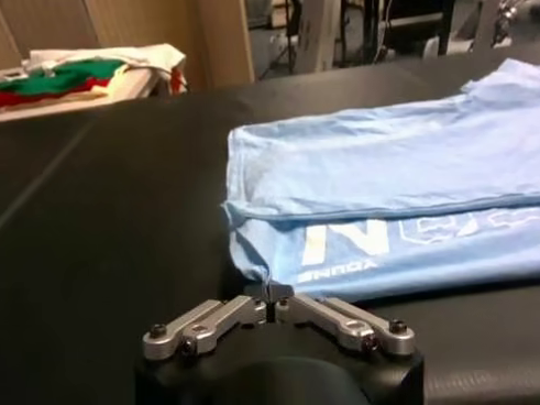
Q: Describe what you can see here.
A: A light blue garment with white lettering lies folded over on a black surface, with the gripper's metal jaws at its near edge. At the upper left is a pile of cloth in green, red and white. Behind the table are wooden panels and some cluttered equipment.
Q: What distance separates pixel (456, 152) from the camera? No need to be exact. Answer in a sentence.
A: Looking through the camera, pixel (456, 152) is about 36 centimeters away.
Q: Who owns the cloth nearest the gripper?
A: I can't tell who owns it from the photo.
Q: Range to pixel (414, 292)? No need to be exact. Answer in a sentence.
A: The range from the camera to pixel (414, 292) is 25 centimeters.
Q: is the shirt seen at (417, 176) closer than 82 centimeters to the camera
Return a boolean.
A: true
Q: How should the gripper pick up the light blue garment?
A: Pinch an edge or corner gently and lift slowly.
